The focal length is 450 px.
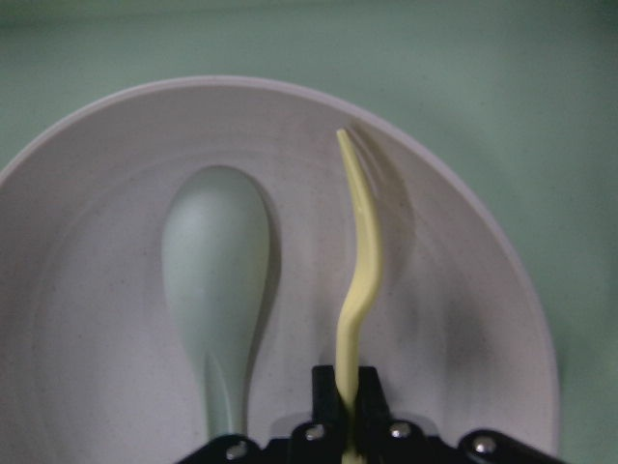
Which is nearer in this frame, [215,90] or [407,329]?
[215,90]

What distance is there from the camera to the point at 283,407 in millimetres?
153

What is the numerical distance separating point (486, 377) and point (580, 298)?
4.1 centimetres

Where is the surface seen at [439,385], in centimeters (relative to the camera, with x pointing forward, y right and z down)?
(14.7, 4.3, 5.0)

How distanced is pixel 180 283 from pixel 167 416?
58mm

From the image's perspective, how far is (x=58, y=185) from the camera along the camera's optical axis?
0.145m

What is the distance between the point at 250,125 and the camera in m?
0.138

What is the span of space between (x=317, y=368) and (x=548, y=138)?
0.107 meters

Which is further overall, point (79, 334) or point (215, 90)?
point (79, 334)

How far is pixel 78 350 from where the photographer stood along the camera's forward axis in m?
0.163

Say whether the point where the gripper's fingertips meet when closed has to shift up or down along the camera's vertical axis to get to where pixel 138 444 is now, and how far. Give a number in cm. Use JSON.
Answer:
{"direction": "down", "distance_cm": 2.0}

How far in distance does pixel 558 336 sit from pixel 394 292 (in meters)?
0.056

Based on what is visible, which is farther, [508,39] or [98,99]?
[98,99]

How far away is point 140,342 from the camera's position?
0.531 ft

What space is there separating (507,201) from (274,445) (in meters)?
0.102

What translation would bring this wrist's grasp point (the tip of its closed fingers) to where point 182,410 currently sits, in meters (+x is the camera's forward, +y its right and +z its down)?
(0.001, -0.058, 0.006)

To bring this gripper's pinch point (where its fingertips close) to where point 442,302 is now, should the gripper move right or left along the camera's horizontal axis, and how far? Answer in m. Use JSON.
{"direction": "right", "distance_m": 0.030}

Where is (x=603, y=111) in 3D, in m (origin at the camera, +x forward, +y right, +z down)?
(0.139, 0.091, -0.038)

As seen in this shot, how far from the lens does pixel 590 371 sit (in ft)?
0.480

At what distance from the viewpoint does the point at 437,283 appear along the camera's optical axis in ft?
0.468

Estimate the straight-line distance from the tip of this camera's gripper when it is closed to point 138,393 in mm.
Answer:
75

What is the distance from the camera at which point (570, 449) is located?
0.490 ft

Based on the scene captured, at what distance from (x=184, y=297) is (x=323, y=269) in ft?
0.147

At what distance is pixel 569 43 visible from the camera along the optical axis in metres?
0.138

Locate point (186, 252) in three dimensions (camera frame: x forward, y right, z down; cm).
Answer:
(13.7, -3.8, 0.6)
